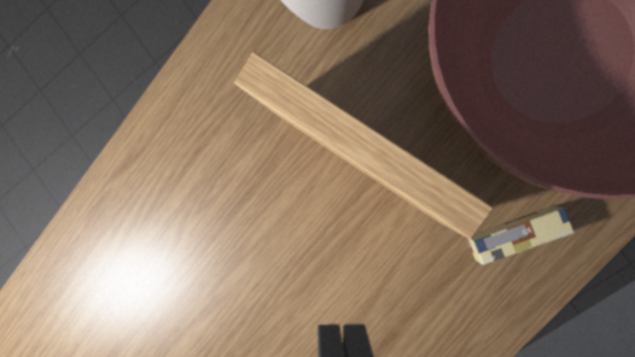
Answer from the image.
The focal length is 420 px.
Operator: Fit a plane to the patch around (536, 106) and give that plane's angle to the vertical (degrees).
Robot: ~90 deg
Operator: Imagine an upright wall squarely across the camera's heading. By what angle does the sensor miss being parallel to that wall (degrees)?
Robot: ~82 deg
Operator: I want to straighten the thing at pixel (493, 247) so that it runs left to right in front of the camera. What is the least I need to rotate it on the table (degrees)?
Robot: ~22 deg
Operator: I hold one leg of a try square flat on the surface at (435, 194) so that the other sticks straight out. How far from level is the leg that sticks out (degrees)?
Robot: ~90 deg
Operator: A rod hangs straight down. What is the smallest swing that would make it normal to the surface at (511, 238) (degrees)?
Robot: ~0 deg
